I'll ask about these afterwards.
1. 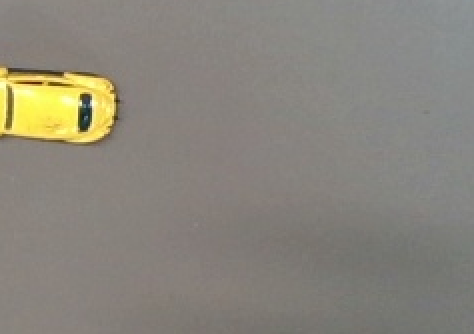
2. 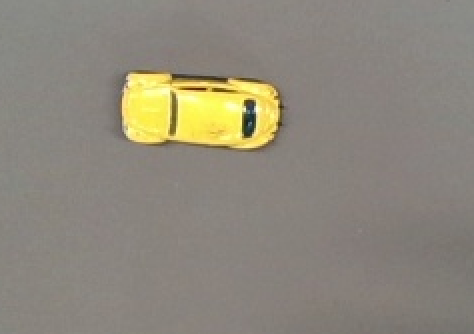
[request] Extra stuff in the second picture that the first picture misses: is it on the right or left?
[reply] left
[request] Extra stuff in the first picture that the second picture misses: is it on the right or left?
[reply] right
